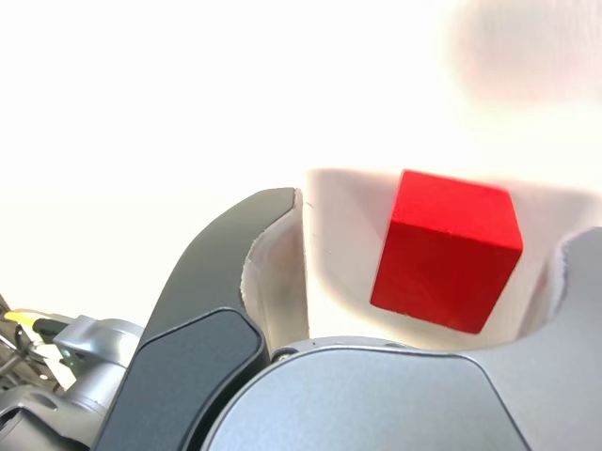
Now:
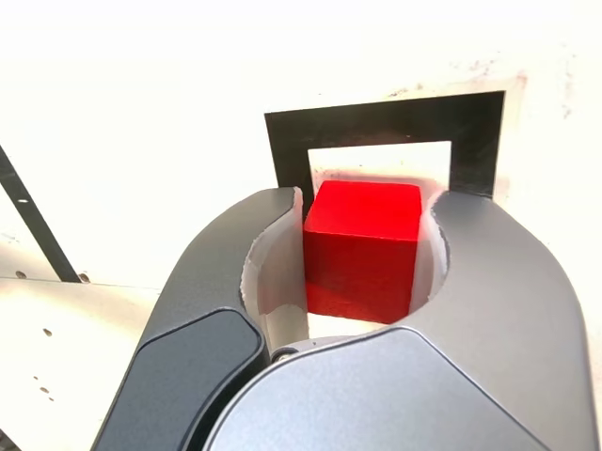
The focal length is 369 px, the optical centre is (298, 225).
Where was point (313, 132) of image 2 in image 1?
out of view
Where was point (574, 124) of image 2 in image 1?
out of view
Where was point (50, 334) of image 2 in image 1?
out of view
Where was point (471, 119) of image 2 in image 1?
out of view
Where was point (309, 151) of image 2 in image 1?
out of view
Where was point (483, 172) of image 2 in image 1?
out of view
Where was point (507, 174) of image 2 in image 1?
out of view
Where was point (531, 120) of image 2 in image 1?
out of view
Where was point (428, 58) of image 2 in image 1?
out of view
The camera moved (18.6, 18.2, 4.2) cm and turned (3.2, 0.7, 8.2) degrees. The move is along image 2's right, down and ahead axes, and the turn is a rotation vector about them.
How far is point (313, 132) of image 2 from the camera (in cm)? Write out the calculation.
Match in image 1: out of view, so can't triangulate
Depth by eye: about 16.4 cm
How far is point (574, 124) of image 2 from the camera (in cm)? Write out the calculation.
Match in image 1: out of view, so can't triangulate
Depth by eye: about 13.6 cm
